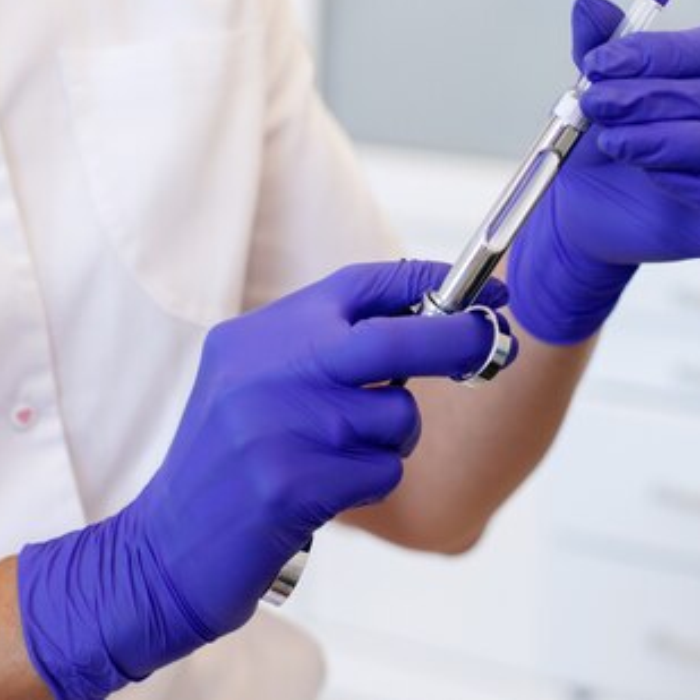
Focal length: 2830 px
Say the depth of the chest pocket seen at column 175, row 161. It's 110.7 cm away.
